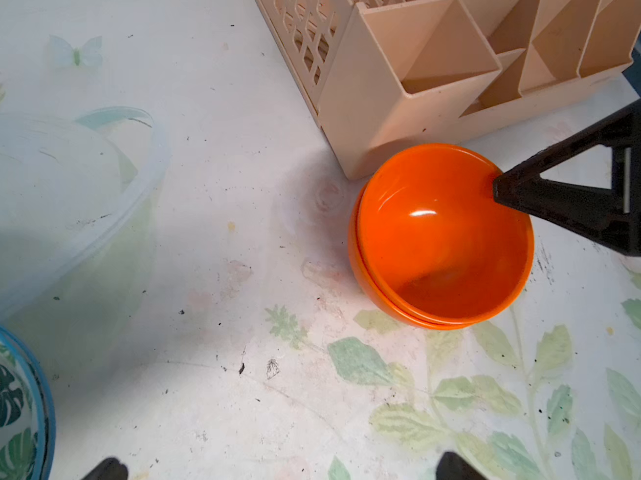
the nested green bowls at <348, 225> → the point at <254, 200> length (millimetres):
not in view
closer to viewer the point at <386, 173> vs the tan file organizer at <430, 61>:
point at <386, 173>
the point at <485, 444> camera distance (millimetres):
255
